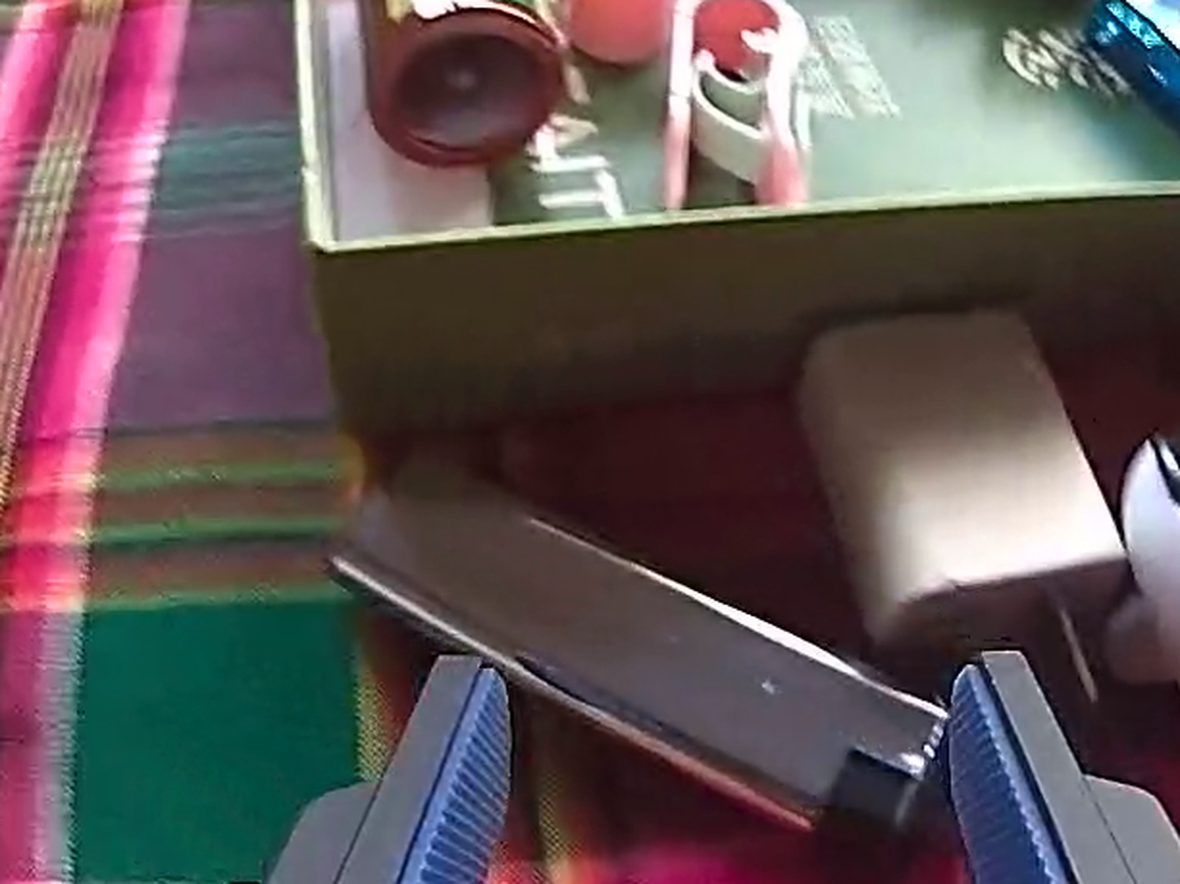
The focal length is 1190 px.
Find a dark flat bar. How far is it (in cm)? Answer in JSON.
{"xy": [649, 671], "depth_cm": 13.4}
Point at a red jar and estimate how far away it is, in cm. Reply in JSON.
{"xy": [447, 16], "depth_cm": 16.5}
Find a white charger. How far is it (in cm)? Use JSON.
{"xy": [957, 478], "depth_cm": 14.5}
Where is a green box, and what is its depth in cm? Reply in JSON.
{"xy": [534, 305], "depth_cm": 14.3}
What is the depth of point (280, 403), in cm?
16.0
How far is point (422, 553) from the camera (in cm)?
13.9
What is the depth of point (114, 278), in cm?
17.0
